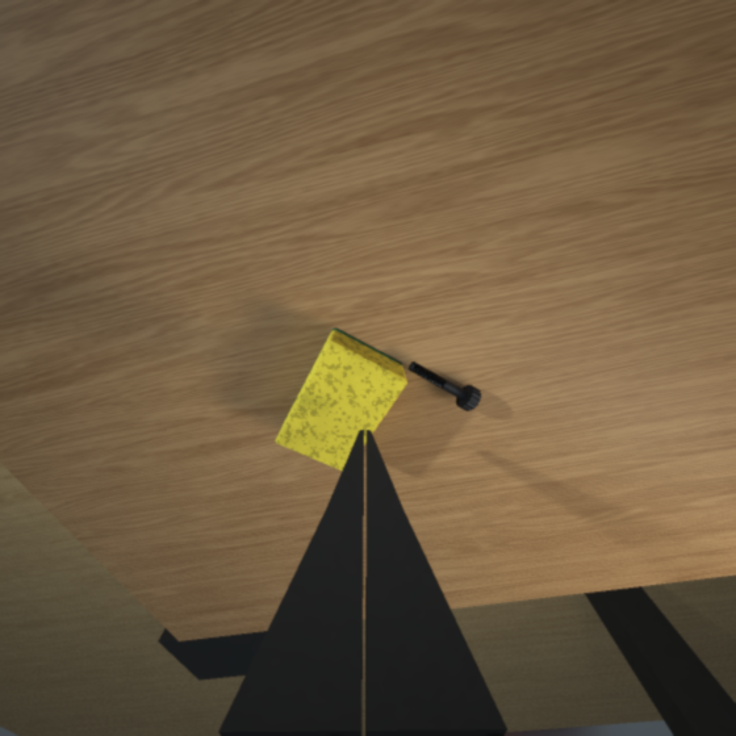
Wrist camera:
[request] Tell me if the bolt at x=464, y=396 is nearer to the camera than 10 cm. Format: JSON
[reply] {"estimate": false}
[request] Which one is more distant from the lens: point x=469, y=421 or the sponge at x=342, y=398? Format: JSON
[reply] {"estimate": "point x=469, y=421"}
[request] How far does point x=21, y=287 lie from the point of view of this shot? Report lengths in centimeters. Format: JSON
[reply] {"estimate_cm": 18.2}
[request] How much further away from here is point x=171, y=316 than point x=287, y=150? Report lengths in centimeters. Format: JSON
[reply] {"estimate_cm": 3.8}
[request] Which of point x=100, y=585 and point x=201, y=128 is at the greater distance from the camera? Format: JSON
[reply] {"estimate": "point x=100, y=585"}
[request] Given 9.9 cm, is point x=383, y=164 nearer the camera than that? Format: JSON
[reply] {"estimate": false}
